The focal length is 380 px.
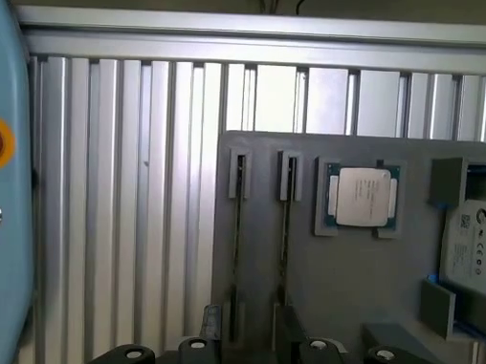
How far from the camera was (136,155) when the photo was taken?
292 mm

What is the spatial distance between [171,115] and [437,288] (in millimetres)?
235

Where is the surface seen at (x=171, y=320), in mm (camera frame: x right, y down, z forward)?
(-58, 111, 292)

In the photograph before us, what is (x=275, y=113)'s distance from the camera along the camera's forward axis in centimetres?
29.5

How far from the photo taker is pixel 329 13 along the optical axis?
1.11 metres

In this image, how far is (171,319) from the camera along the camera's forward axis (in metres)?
0.29

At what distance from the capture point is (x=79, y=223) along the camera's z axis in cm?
28.8

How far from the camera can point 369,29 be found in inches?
11.70

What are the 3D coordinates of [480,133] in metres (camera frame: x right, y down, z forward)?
(0.186, -0.038, 0.305)

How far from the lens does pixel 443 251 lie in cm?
28.5

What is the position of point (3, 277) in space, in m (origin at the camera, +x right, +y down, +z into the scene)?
(-0.166, 0.066, 0.246)

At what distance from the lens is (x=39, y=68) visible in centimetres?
28.9

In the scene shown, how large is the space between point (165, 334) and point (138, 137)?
6.27 inches

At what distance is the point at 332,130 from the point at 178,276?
0.542 feet

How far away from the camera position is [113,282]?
0.953 ft

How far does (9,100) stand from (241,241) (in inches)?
7.45

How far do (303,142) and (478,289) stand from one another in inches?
5.97

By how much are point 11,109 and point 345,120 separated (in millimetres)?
239
